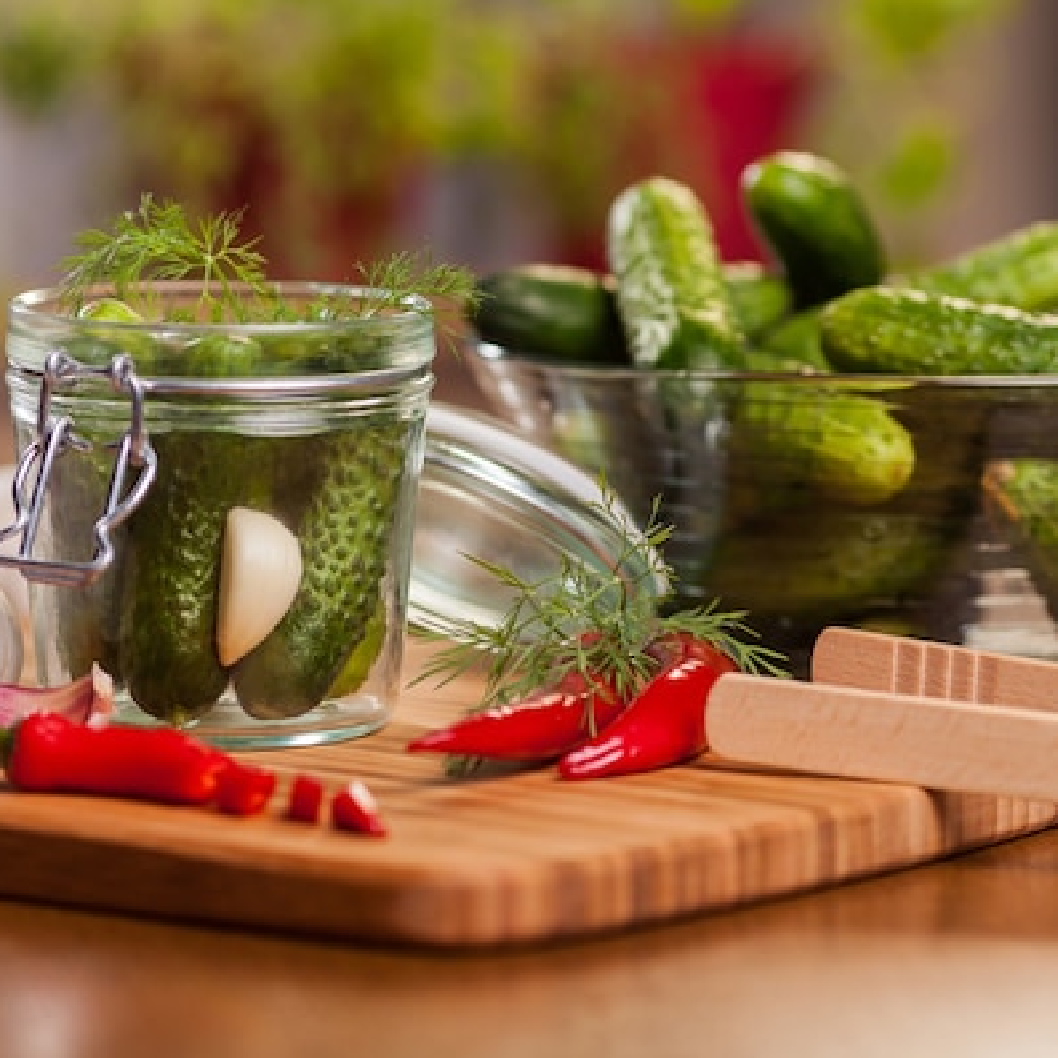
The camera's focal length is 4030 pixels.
- camera to the glass jar lid at pixel (x=507, y=521) distance pls
a) 98 cm b) 46 cm c) 22 cm d) 206 cm
- a)
- What's the physical length of the green cucumber at pixel (x=187, y=550)?
a) 16 cm b) 9 cm c) 60 cm d) 31 cm
- b)
